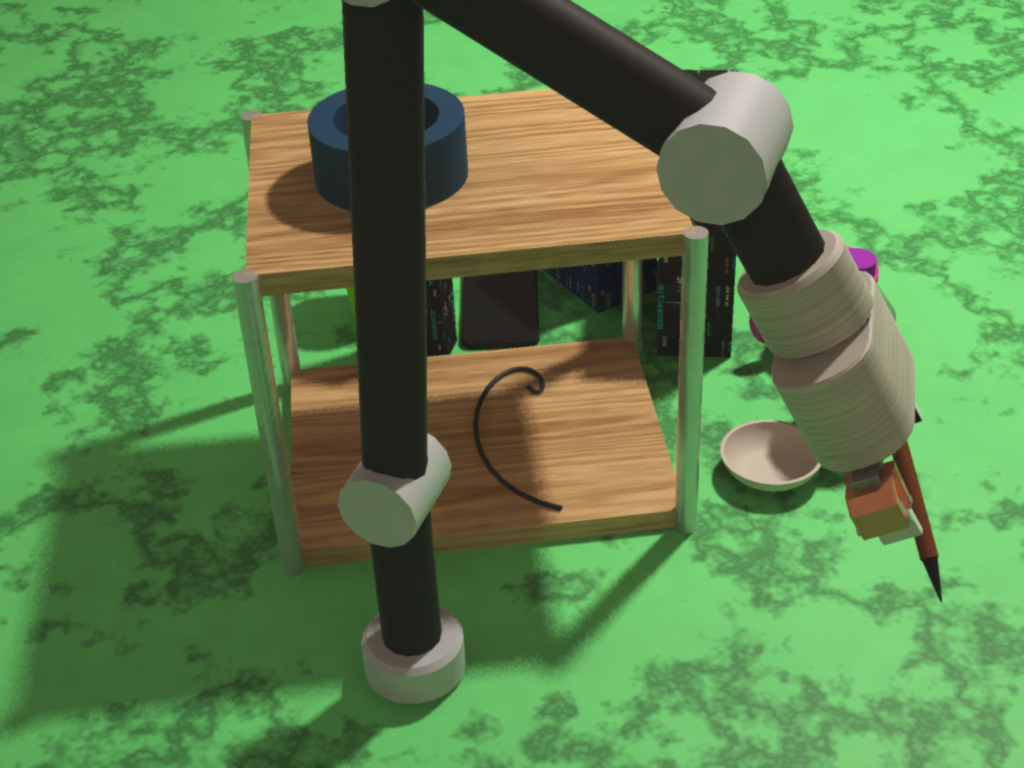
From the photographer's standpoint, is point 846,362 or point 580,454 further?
point 580,454

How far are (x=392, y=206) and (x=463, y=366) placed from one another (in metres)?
0.521

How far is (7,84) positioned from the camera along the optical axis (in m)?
1.902

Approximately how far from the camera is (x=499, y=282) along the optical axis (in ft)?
4.878

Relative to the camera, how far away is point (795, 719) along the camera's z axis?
1053 millimetres

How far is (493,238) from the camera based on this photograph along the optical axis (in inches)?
41.70

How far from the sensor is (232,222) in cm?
161.4

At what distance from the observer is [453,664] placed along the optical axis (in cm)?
107.1

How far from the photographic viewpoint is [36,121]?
1.818 metres

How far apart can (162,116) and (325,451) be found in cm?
69.9

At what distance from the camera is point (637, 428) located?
128.5cm

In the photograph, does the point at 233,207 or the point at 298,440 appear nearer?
the point at 298,440

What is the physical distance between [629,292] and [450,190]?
29.4 centimetres

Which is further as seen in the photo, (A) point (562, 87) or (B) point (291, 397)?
(B) point (291, 397)

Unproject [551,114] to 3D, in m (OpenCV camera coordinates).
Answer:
(0.030, -0.207, 1.202)

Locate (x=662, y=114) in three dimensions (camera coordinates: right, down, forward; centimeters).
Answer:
(7.2, -12.9, 74.8)

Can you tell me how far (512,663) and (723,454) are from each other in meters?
0.261
